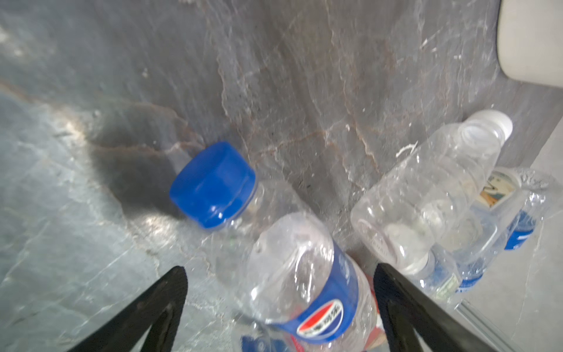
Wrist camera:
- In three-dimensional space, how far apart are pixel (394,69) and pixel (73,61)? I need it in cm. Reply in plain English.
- Straight line: 15.6 cm.
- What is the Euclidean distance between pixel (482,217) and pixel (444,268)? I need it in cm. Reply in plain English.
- 6.4 cm or so.
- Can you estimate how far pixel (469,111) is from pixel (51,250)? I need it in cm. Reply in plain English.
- roughly 31.1 cm
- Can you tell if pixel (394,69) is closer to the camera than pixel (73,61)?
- no
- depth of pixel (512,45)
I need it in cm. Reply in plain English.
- Pixel (512,45) sits about 14.8 cm away.
